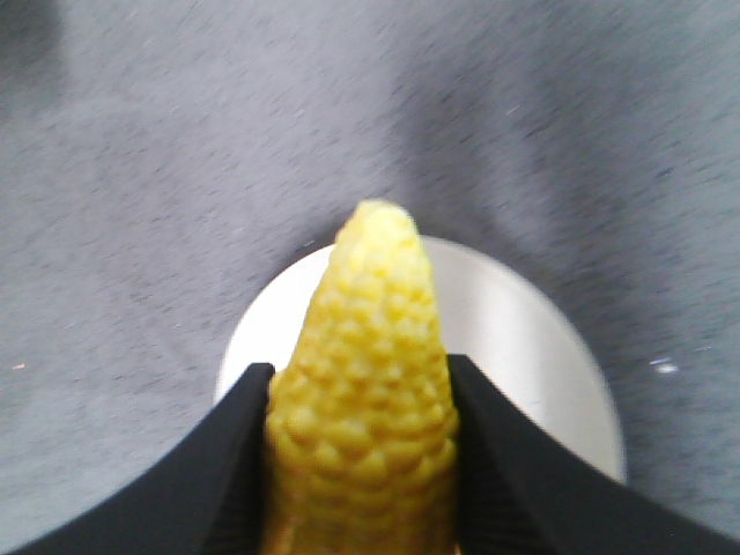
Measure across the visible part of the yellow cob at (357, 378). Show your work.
Real size ≈ 3.1 cm
Opposite edges: (275, 376), (449, 381)
Size in the image = √((449 - 275)² + (381 - 376)²) = 174 px
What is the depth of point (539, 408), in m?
0.252
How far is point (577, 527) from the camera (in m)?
0.063
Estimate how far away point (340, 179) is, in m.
0.305
